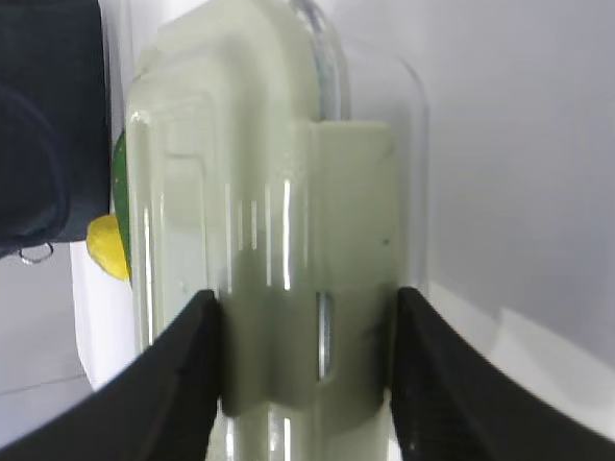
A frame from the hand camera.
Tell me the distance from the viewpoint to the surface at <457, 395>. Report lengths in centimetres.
7.6 cm
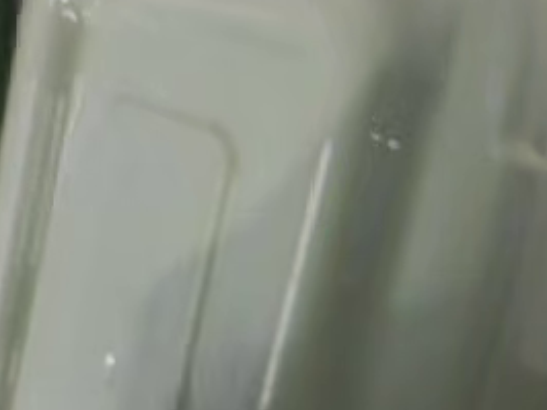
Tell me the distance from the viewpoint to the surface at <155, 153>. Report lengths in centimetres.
14.0 cm
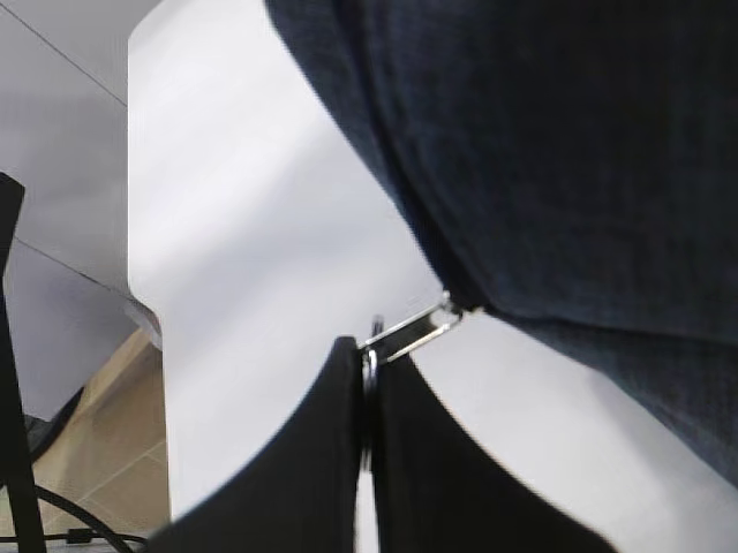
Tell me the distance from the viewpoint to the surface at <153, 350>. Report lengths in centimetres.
154.8 cm
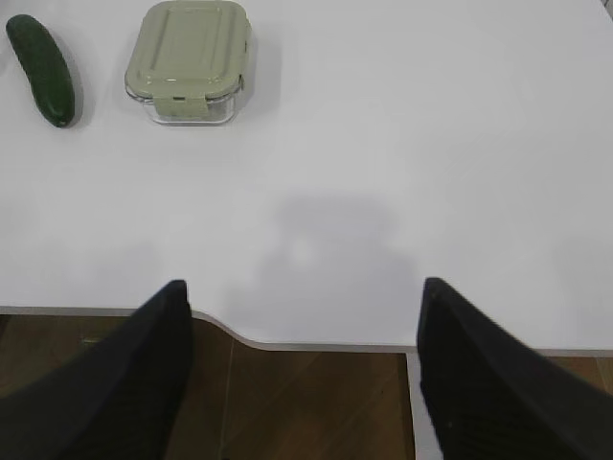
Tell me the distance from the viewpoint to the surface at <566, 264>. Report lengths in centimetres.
37.9 cm
